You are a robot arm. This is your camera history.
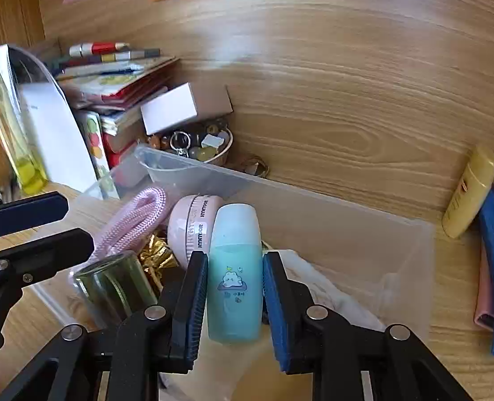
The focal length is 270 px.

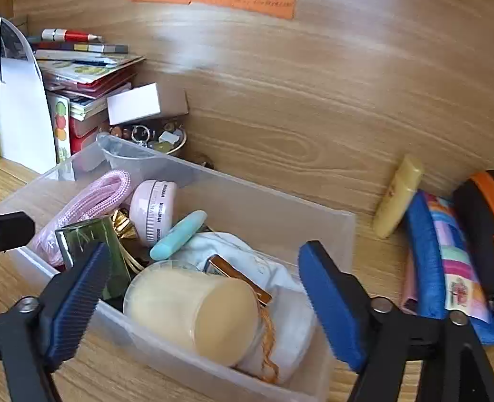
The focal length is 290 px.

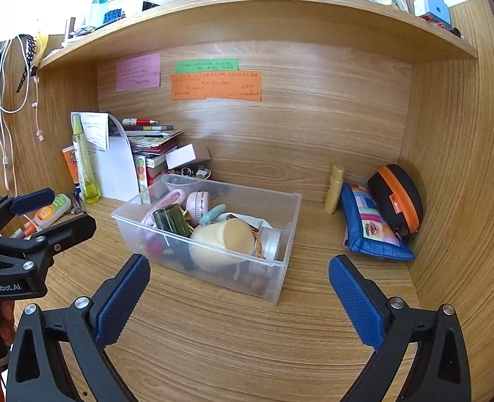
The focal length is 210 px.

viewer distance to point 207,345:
194 mm
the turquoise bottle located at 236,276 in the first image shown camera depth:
112 mm
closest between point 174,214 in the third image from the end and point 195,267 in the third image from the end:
point 195,267 in the third image from the end
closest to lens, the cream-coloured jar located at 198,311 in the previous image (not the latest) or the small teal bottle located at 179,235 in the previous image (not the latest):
the cream-coloured jar
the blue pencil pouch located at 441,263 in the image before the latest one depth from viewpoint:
227 mm
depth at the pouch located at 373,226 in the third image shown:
295 mm
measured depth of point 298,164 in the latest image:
450 mm
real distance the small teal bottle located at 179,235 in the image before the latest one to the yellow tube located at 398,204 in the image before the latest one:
243 mm
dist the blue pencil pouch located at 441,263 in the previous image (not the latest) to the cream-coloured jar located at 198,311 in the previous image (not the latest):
225 mm
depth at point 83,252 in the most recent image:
288 mm
